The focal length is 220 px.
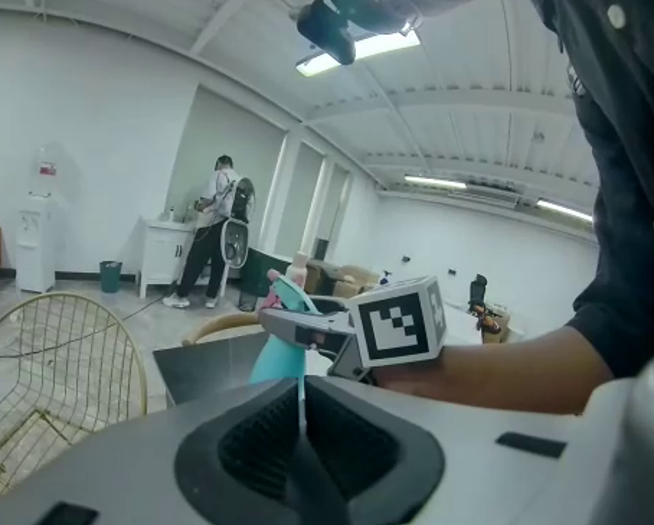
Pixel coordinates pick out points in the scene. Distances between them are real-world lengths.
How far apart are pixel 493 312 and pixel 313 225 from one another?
324.2 centimetres

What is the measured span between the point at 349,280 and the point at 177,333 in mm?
2290

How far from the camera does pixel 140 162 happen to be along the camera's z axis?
163.8cm

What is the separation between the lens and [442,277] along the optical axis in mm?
4328

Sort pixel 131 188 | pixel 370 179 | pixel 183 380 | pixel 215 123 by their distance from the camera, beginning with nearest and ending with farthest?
pixel 183 380 < pixel 131 188 < pixel 215 123 < pixel 370 179

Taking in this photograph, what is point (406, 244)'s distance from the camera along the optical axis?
4718 millimetres

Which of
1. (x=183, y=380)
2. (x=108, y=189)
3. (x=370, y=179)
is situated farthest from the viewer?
(x=370, y=179)

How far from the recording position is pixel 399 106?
210.2cm

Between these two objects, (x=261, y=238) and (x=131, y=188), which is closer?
(x=131, y=188)

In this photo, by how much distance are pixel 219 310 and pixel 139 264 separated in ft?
3.66

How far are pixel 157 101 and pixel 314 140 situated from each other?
95.89 inches

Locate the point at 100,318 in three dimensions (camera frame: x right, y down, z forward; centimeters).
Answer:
(-180.2, 45.7, 115.6)

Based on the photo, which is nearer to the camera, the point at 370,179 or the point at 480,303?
the point at 480,303

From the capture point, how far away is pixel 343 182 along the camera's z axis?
438.3cm

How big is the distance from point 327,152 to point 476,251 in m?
3.43

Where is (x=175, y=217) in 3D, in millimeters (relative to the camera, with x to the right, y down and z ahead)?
(-1770, -548, 2143)

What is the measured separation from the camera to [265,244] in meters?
3.22

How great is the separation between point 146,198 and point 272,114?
2.06 metres

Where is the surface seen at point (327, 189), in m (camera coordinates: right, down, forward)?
(0.032, -1.368, 3.979)

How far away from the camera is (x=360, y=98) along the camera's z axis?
2380 millimetres

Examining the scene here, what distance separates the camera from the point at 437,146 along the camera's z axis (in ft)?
9.84

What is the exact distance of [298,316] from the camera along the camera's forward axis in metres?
0.24
